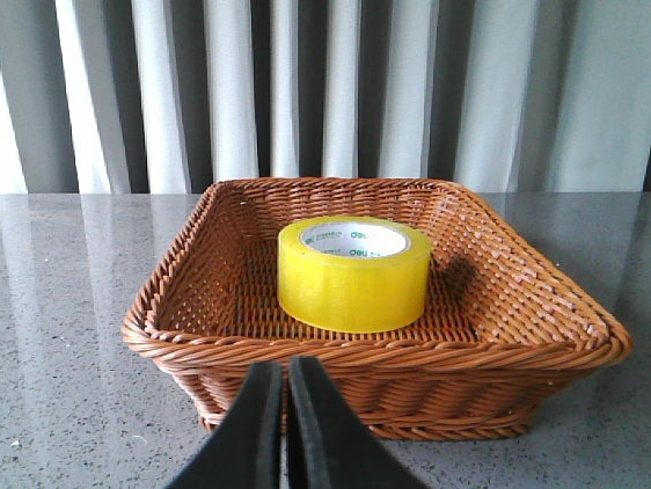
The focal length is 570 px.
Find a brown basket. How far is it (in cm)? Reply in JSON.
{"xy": [507, 330], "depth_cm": 35.2}
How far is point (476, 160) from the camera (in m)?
0.773
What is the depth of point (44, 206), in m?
0.709
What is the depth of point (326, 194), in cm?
55.5
